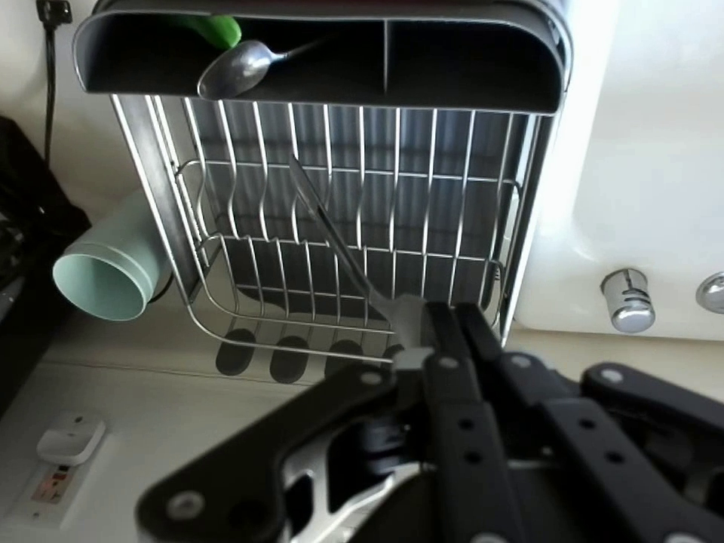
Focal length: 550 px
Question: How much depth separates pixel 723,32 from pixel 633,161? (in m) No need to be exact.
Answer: around 0.10 m

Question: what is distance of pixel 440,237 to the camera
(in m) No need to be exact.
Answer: around 0.54 m

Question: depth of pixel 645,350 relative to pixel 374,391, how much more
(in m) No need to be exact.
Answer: around 0.54 m

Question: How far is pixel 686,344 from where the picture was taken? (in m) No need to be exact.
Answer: around 0.66 m

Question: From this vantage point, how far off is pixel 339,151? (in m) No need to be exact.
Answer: around 0.50 m

